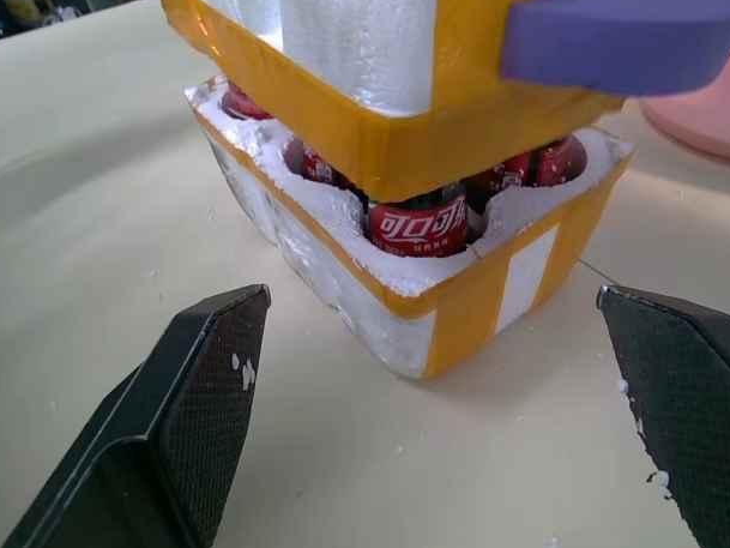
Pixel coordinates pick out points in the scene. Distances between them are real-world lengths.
[request] Let me check the distance from the point at (x=231, y=462) to the point at (x=722, y=326).
[reply] 8.0 centimeters
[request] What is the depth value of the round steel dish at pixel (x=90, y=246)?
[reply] I can't see the round steel dish here.
[request] Compare the depth of the point at (x=689, y=380) and the cola bottles at pixel (x=418, y=218). Which is farther?
[reply] The cola bottles at pixel (x=418, y=218)
